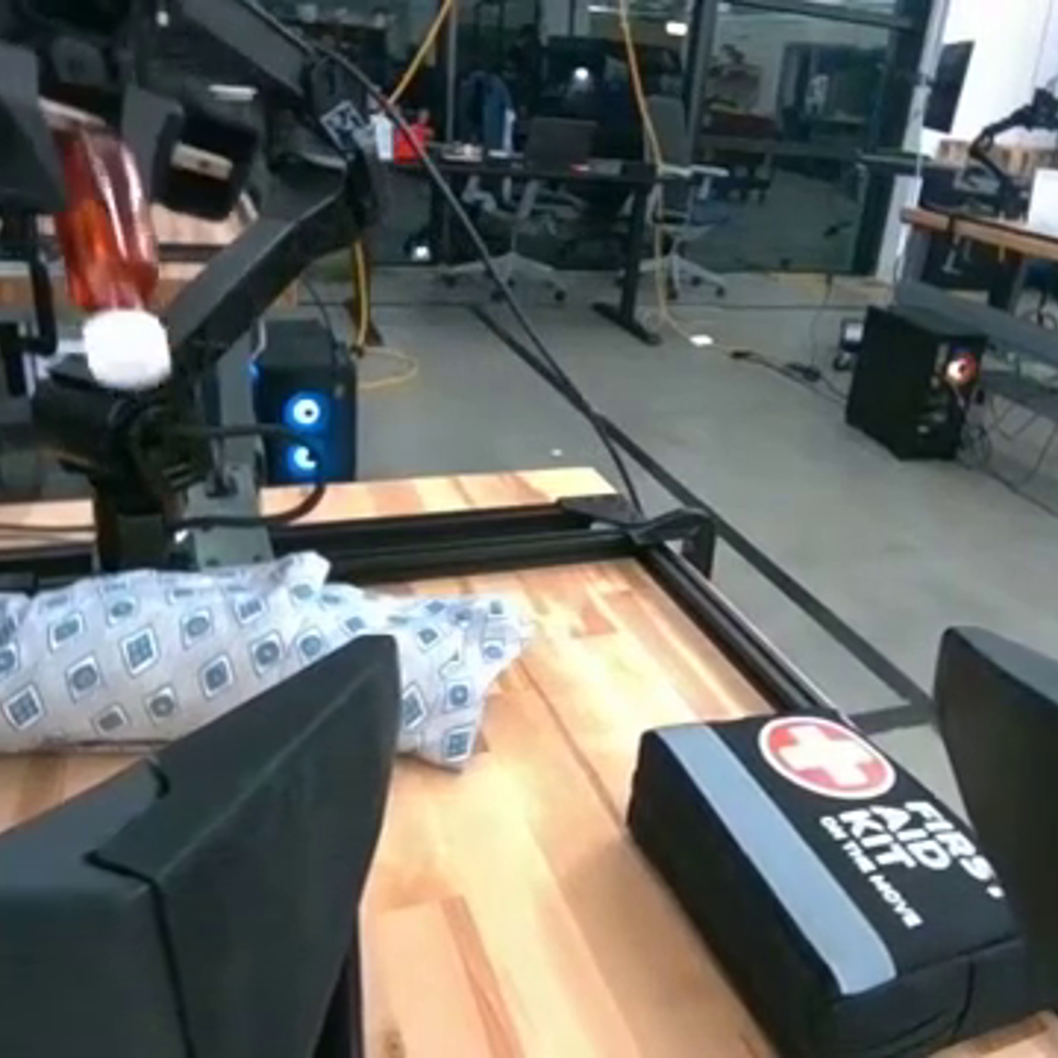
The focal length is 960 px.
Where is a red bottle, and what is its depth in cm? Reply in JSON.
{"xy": [107, 224], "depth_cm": 38.5}
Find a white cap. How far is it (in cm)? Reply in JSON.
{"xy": [124, 336], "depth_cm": 37.3}
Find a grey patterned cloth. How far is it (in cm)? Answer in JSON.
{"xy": [98, 665], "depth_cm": 47.5}
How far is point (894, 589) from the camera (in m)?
2.71
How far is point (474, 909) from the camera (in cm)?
44.4
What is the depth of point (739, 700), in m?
0.62
